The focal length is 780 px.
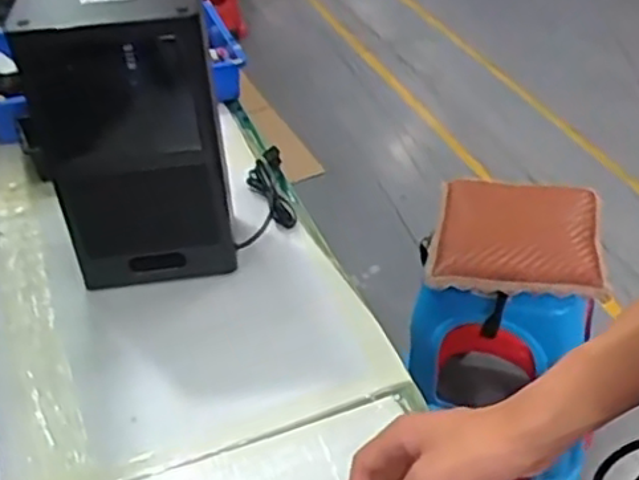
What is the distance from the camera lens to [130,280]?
39.98 inches

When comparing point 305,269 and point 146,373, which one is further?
point 305,269

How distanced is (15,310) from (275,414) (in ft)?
1.221

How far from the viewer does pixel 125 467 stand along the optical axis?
0.805 meters

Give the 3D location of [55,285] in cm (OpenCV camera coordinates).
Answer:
(-33.5, 5.8, 101.5)

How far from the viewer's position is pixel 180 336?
0.955 metres

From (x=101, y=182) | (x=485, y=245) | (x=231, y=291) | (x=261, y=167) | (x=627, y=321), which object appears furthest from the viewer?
(x=485, y=245)

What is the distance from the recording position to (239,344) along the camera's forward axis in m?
0.940

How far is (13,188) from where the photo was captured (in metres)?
1.194

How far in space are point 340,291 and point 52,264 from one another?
14.95 inches

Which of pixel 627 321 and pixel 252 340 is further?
pixel 252 340

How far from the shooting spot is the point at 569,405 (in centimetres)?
45.4

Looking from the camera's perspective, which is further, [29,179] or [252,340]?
[29,179]

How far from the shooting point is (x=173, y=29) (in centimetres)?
82.5

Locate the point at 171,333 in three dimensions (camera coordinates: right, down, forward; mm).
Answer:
(-178, 113, 958)

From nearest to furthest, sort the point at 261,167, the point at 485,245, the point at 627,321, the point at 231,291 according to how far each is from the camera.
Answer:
the point at 627,321 → the point at 231,291 → the point at 261,167 → the point at 485,245

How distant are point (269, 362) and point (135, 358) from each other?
156 mm

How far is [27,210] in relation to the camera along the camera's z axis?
1152 mm

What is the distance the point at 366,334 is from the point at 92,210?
0.357 m

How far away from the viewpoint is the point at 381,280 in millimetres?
2135

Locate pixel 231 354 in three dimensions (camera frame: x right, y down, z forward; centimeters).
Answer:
(-10.3, 13.4, 92.6)

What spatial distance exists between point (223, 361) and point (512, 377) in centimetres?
117.9

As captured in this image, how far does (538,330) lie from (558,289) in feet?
0.307
